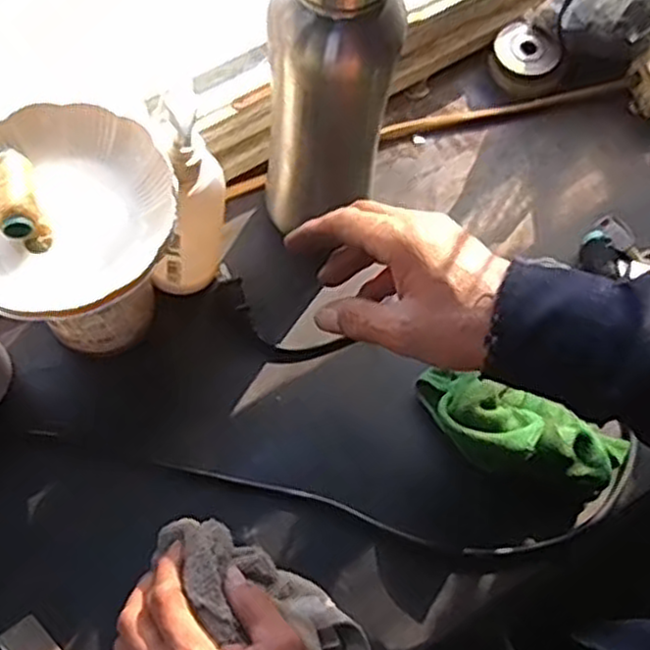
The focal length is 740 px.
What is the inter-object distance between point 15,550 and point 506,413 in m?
0.341

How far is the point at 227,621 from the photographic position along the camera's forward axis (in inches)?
16.53

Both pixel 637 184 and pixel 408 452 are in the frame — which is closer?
pixel 408 452

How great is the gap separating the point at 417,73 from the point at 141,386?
0.352m

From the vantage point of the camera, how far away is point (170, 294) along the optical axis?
56.4cm

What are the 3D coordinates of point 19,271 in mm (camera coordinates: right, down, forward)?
(-185, -32, 443)

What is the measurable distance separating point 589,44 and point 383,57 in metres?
0.292

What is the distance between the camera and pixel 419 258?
379 mm

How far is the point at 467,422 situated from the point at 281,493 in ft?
0.444

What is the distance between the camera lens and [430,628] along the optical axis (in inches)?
18.78

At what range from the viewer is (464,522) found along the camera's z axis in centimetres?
51.0

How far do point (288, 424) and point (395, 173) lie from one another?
24.3 cm

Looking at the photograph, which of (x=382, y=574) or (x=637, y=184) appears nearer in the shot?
(x=382, y=574)

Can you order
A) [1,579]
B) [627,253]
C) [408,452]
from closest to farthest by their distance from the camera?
[1,579], [408,452], [627,253]

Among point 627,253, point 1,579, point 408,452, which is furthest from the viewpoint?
point 627,253

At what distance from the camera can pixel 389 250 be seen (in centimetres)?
38.8

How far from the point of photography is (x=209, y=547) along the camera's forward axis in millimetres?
435

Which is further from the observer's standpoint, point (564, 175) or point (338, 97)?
point (564, 175)

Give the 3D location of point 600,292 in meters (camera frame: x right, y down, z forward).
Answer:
(0.133, -0.015, 0.371)

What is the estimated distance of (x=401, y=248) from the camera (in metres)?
0.384

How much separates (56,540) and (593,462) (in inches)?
14.51

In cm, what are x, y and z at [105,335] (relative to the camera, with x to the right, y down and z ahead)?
(-15.3, 0.8, 50.9)

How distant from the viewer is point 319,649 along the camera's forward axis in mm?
445
